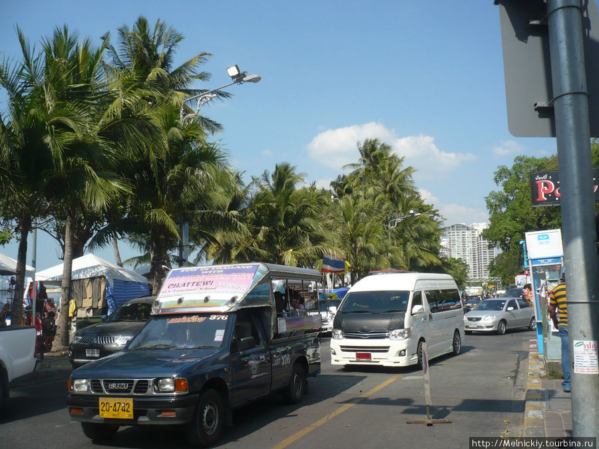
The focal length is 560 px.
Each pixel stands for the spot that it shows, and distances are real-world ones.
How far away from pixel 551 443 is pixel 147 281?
21396mm

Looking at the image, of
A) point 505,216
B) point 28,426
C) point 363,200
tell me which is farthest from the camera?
point 505,216

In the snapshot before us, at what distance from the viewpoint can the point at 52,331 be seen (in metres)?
20.0

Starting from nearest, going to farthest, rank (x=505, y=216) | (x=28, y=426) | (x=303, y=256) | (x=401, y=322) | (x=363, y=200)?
(x=28, y=426)
(x=401, y=322)
(x=303, y=256)
(x=363, y=200)
(x=505, y=216)

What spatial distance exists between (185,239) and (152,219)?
1.93 m

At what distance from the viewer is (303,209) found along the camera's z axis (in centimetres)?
2922

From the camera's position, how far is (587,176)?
3.09 metres

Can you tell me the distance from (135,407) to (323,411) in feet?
10.6

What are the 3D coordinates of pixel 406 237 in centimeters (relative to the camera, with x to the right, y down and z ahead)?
(1011, 126, 5288)

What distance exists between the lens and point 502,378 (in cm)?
1141

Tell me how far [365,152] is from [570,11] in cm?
5409

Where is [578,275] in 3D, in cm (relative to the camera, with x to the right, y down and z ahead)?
(156, 29, 312)

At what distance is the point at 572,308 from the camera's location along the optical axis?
10.3 feet

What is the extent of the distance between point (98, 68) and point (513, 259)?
2852 inches

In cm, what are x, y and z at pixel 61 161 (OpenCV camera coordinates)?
(-514, -135, 1205)

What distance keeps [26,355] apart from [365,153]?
164 feet

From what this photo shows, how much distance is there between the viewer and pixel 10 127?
12.3 meters

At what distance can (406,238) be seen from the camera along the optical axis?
174ft

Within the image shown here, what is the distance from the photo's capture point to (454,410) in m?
8.30

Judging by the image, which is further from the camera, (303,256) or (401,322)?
(303,256)

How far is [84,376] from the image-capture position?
6.50 m

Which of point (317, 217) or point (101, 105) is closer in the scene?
point (101, 105)

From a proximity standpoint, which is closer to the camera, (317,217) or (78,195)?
(78,195)
